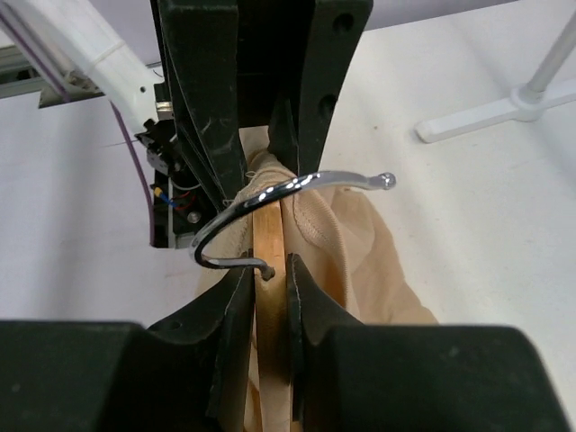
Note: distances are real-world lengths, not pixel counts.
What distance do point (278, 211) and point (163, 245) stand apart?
1.381ft

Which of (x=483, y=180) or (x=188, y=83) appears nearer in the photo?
(x=188, y=83)

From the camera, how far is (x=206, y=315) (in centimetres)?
8.2

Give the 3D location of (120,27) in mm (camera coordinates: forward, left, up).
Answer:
(646, 312, 360)

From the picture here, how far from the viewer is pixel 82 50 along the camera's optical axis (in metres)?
0.377

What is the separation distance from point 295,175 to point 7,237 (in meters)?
0.614

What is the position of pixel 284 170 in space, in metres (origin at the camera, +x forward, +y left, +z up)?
(0.160, 0.002, 0.023)

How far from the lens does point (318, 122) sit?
0.492 feet

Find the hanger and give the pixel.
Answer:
(268,226)

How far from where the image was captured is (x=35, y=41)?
613 millimetres

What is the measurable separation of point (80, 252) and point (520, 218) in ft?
2.105

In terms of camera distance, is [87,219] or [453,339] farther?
[87,219]

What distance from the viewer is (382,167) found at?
1.782ft

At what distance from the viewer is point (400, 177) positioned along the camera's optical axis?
20.91 inches

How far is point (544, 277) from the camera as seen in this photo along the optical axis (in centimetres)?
43.8

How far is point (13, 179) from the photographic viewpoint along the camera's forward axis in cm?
62.2

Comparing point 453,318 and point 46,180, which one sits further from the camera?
point 46,180

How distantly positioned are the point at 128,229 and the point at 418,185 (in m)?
0.447
